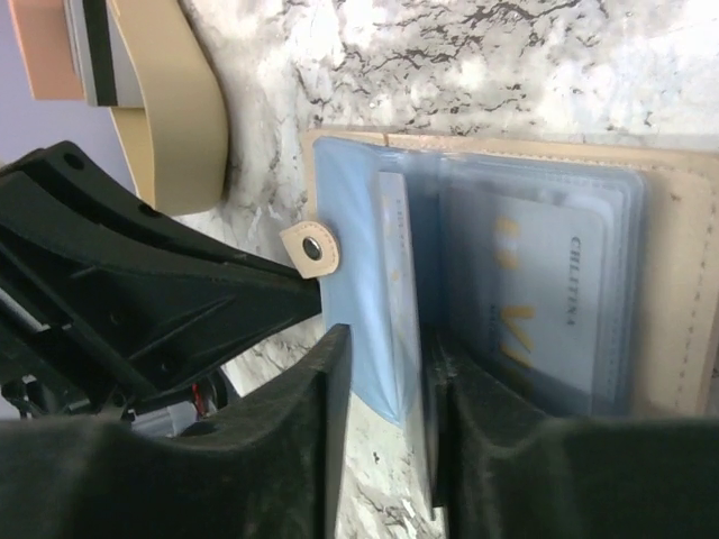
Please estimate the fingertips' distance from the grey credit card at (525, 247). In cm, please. Looks like 5.7 centimetres.
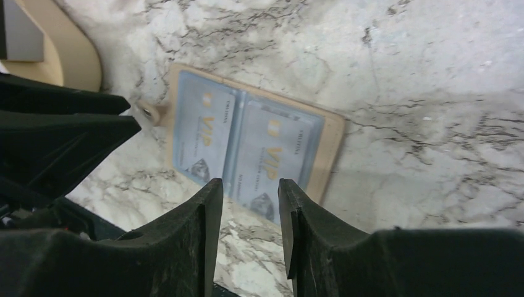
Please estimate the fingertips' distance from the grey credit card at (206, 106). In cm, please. Looks like 10.7 centimetres.
